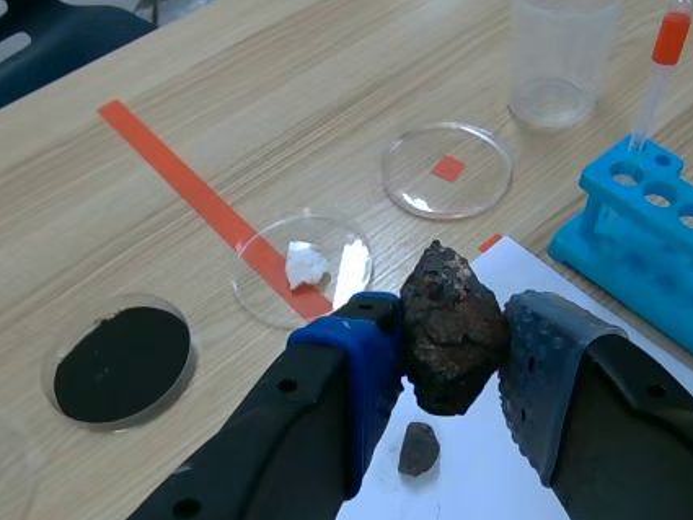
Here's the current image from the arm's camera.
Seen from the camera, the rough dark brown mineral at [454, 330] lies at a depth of 14.0 centimetres.
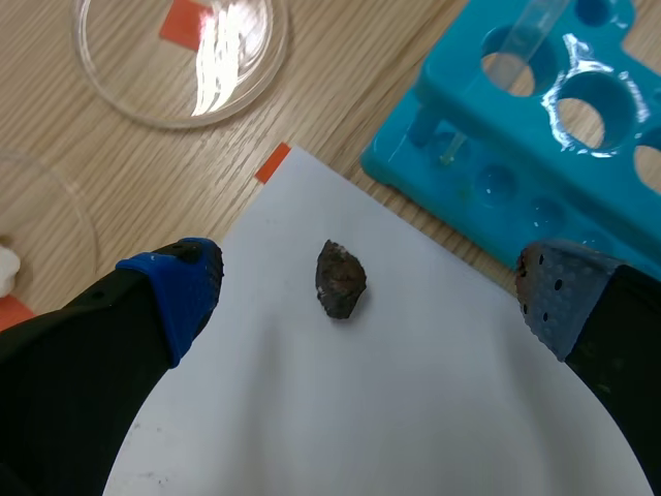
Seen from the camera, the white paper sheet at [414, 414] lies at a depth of 15.5 centimetres.
